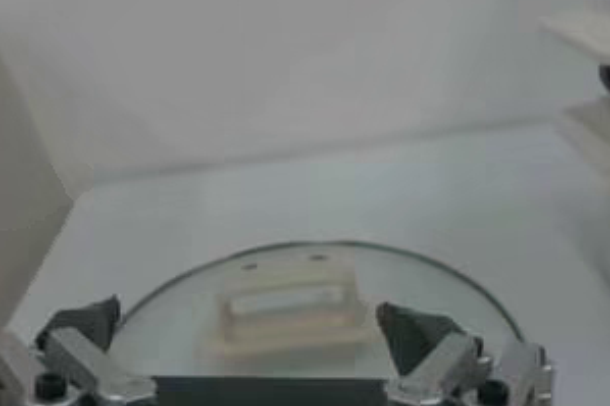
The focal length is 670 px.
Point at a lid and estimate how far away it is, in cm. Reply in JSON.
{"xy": [262, 315], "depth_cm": 41.6}
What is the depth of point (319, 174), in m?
0.675
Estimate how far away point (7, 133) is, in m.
0.751
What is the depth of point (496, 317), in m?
0.440
